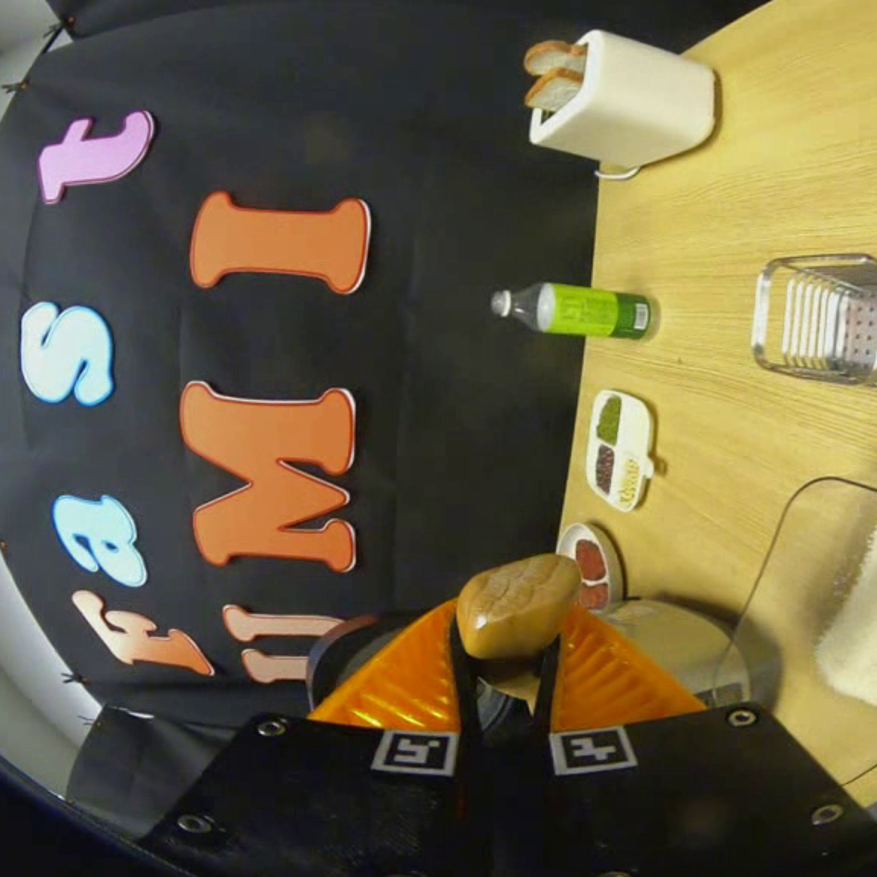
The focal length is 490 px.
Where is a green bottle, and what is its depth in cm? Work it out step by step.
Position in the image: (558, 307)
Edge pixels: (491, 301), (653, 319)
Span in the image = √((653 − 491)² + (319 − 301)²) = 163 px
Actual span ≈ 19.9 cm
Distance from the camera = focal length × actual span ÷ span in the image = 490 × 19.9 ÷ 163 = 59.8 cm
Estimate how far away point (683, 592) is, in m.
0.487
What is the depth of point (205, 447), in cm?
72.2
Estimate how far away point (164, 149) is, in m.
0.627
